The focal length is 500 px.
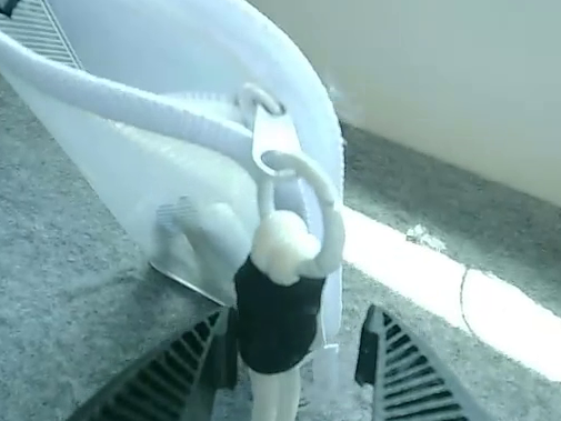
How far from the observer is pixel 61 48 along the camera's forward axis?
158mm

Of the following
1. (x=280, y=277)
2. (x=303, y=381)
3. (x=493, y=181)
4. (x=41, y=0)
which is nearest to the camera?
(x=280, y=277)

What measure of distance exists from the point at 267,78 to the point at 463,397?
7.5 centimetres

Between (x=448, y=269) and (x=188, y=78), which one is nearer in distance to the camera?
(x=188, y=78)

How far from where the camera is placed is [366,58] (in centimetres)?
48.2

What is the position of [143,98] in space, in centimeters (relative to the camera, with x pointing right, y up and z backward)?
(-2.6, 2.2, -9.7)

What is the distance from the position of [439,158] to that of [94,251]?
1.043 ft

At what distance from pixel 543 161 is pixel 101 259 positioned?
35.9cm

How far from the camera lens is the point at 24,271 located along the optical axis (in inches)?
11.64

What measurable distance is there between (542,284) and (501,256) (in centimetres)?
3.3

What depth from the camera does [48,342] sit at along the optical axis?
0.26 metres

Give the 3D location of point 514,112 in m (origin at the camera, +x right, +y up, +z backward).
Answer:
(0.195, 0.081, -0.424)

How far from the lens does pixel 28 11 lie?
14.9 cm

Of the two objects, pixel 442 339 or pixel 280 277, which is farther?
pixel 442 339

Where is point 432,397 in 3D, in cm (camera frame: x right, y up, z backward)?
(2.8, -3.5, -9.3)

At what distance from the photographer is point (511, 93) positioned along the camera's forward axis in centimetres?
41.9

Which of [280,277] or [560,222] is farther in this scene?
[560,222]

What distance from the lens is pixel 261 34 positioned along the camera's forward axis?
0.11 m

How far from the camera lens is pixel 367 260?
1.122 ft

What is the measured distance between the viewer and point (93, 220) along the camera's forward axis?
341mm

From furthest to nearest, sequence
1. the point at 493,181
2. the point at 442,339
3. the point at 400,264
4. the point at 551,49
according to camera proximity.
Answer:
the point at 493,181
the point at 551,49
the point at 400,264
the point at 442,339

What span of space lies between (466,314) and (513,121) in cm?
19.8

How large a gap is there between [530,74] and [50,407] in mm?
405
